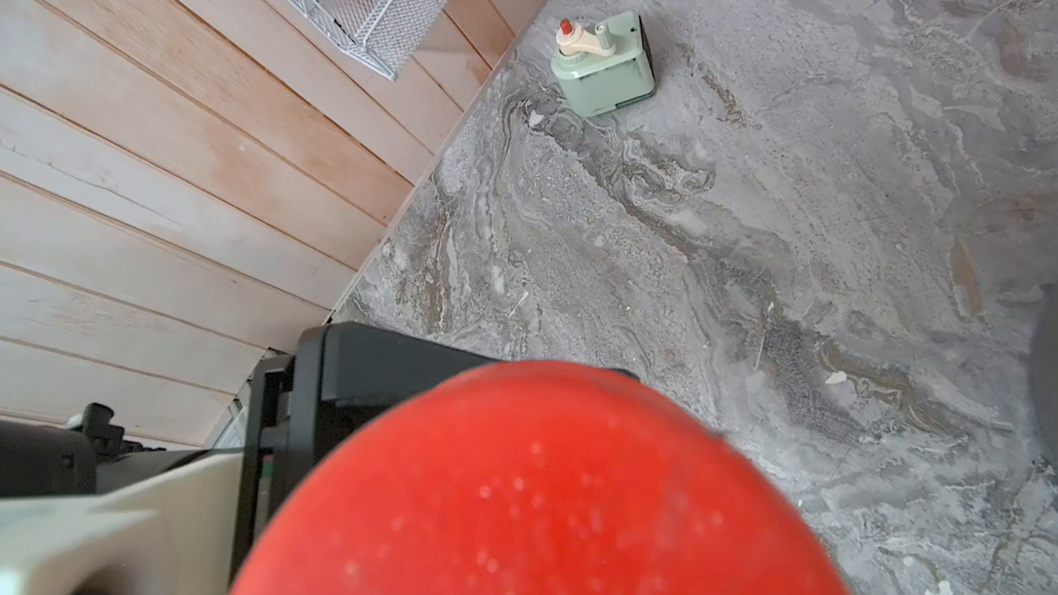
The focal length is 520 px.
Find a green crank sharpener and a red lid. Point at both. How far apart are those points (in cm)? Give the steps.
Green crank sharpener: at (603, 61), depth: about 46.9 cm
Red lid: at (639, 581), depth: about 5.4 cm
Gap across the image: about 21.4 cm
Depth gap = 46.9 - 5.4 = 41.5 cm
Total distance = sqrt(gap across the image^2 + depth gap^2) = sqrt(21.4^2 + 41.5^2) = 46.7 cm
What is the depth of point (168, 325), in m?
0.607
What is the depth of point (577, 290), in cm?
47.4
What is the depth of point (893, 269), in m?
0.352
